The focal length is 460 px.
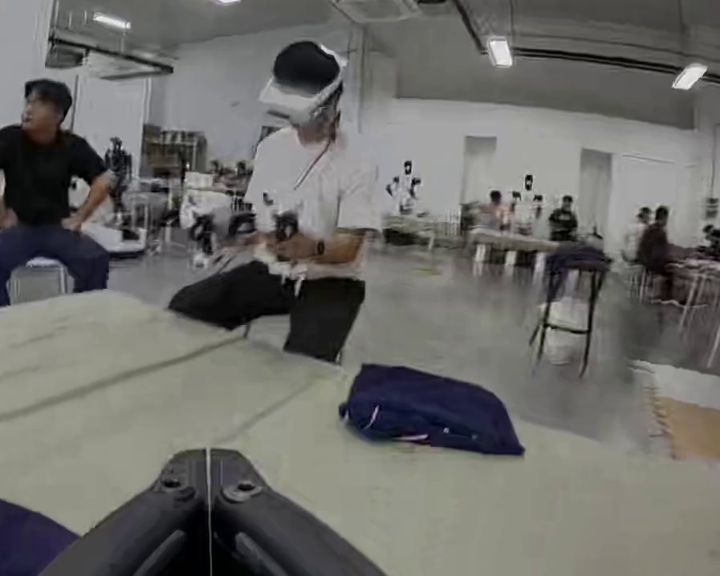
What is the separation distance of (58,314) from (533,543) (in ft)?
3.912

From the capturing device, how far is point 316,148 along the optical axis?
1421mm

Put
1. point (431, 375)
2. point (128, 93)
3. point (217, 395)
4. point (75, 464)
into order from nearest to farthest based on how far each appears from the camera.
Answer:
1. point (75, 464)
2. point (217, 395)
3. point (431, 375)
4. point (128, 93)

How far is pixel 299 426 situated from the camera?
2.542 ft

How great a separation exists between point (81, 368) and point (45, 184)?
4.267ft

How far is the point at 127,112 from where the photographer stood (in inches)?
193.70

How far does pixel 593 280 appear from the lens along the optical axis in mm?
2782

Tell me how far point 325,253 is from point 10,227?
137.9cm

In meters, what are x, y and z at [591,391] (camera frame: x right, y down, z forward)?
(1.415, 0.605, 2.541)

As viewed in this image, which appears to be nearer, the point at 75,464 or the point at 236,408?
the point at 75,464

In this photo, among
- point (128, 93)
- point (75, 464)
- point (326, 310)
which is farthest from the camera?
point (128, 93)

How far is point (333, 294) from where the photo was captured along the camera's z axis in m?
1.376

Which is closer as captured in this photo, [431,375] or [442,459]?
[442,459]

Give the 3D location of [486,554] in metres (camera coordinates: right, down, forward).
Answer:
(0.187, 0.339, 0.532)

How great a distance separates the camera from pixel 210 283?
135.4 cm

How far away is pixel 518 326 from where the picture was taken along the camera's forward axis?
3.761 m

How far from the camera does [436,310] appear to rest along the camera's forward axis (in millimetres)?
3919

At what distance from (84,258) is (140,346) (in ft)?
3.459

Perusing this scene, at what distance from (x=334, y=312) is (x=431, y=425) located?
0.570 m

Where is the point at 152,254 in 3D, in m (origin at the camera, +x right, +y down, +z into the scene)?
(-2.156, -0.341, 4.409)

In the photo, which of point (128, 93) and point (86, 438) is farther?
point (128, 93)

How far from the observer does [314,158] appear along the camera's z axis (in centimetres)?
141.5

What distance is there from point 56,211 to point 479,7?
9.709m
